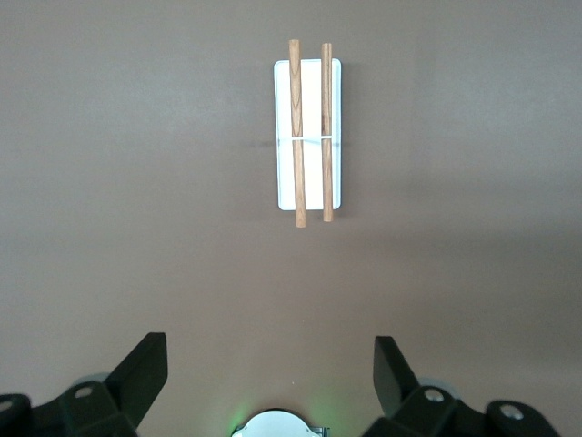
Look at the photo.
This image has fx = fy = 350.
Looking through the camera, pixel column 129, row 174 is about 61 cm away.
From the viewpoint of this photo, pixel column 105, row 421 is 9 cm away.
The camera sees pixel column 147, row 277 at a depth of 65 cm.
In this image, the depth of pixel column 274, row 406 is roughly 71 cm.
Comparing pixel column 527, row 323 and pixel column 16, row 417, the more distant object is pixel column 527, row 323.
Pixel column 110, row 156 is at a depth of 61 cm.
